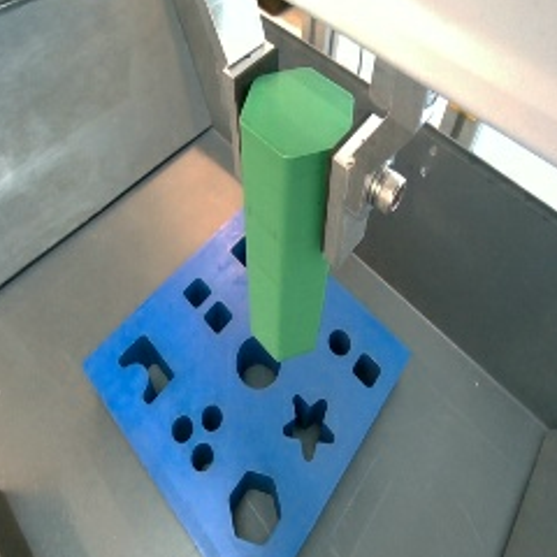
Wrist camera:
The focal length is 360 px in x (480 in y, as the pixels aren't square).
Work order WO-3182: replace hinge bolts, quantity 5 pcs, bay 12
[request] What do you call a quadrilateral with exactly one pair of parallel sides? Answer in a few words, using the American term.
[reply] A trapezoid
[request] The blue block at (261, 393) to point (219, 242), how far, in meters?
[reply] 0.145 m
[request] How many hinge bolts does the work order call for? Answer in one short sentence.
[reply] The work order calls for 5 hinge bolts.
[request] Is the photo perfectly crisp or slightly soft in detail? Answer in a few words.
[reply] Slightly soft
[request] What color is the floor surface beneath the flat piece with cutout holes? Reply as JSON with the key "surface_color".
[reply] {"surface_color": "gray"}
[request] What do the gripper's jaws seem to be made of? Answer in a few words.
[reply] Metal
